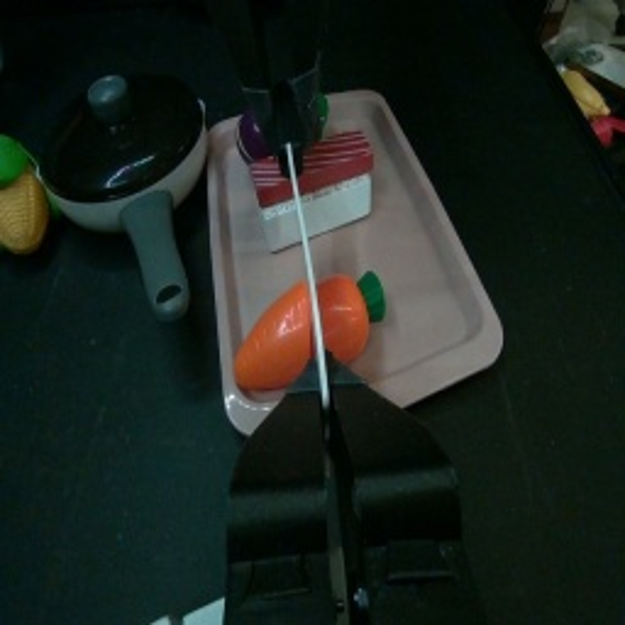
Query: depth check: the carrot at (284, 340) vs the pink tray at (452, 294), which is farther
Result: pink tray
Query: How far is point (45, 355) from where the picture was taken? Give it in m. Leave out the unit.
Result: 0.224
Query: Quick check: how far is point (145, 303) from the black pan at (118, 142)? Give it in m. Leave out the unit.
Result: 0.084
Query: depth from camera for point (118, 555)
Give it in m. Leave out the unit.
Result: 0.168
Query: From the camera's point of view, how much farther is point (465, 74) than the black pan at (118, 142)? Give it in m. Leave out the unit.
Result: 0.104
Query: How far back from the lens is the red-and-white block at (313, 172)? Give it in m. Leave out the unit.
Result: 0.236
